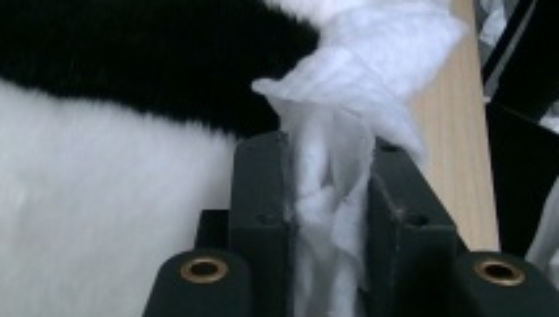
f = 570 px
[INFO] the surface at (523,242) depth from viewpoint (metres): 0.363
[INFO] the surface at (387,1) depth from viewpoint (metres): 0.127
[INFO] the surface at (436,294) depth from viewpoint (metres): 0.076
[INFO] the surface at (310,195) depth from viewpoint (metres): 0.090
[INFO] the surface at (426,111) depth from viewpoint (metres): 0.258
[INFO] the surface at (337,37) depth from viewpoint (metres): 0.109
